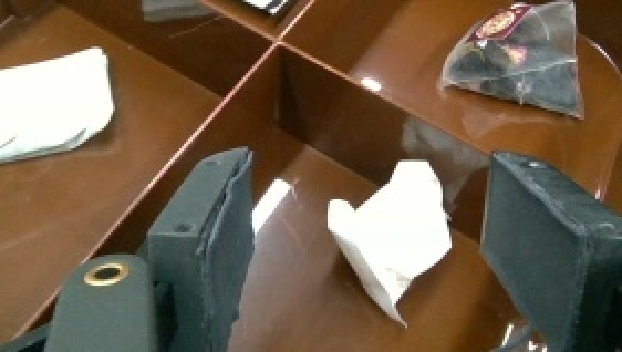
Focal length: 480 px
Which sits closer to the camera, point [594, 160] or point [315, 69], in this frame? point [315, 69]
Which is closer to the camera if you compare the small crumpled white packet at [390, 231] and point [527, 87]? the small crumpled white packet at [390, 231]
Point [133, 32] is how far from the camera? around 189 mm
